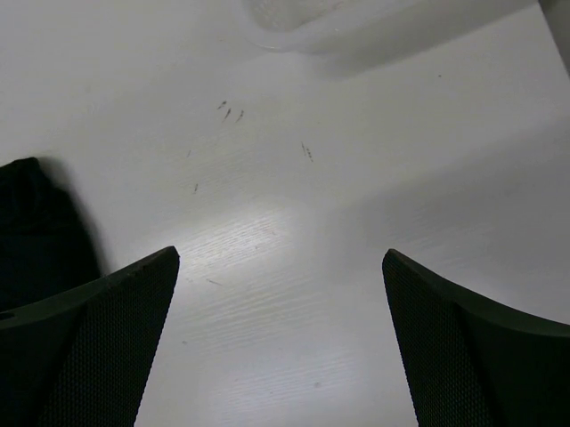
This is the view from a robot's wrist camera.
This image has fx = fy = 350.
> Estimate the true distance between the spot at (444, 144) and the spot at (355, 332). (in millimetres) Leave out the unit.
193
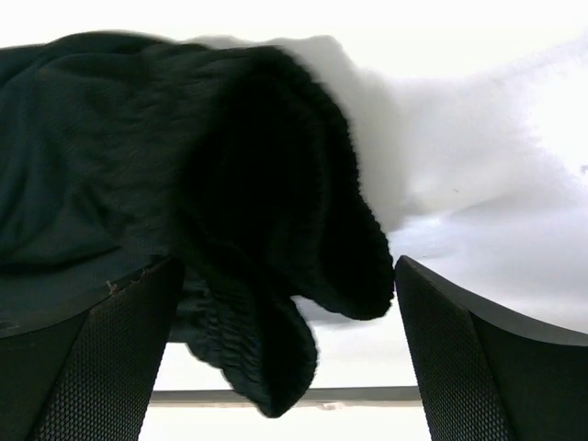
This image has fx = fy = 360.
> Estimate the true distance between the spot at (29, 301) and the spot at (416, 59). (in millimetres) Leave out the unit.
263
